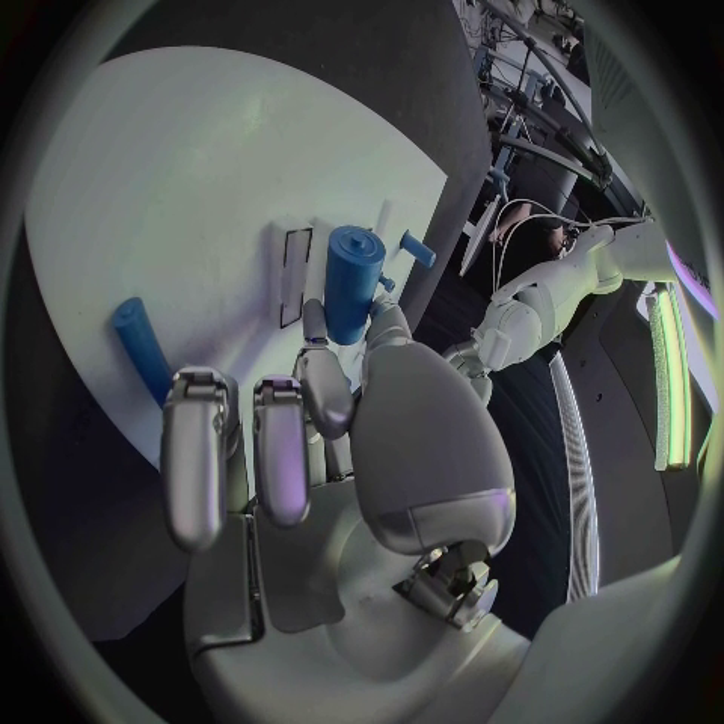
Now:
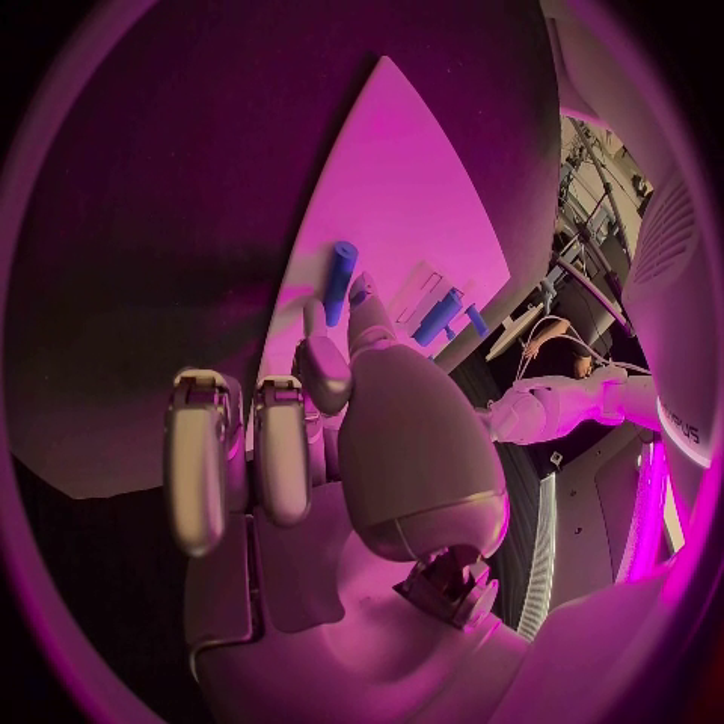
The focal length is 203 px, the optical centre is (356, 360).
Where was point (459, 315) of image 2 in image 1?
[390, 256]
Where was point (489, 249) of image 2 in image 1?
[392, 149]
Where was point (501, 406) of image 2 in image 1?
[486, 332]
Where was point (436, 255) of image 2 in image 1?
[290, 203]
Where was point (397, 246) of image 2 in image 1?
[201, 244]
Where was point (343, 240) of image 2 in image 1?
[118, 309]
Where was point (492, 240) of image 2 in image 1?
[390, 134]
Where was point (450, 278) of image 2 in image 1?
[343, 219]
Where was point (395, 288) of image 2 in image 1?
[251, 290]
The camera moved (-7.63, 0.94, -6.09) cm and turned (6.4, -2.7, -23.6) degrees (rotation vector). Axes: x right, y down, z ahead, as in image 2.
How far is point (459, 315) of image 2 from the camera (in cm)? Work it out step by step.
Same point in image 1: (390, 256)
Lens distortion: too large to triangulate
Depth by eye ≈ 28.8 cm
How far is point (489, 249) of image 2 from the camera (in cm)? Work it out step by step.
Same point in image 1: (392, 149)
Lens distortion: too large to triangulate
Depth by eye ≈ 20.2 cm
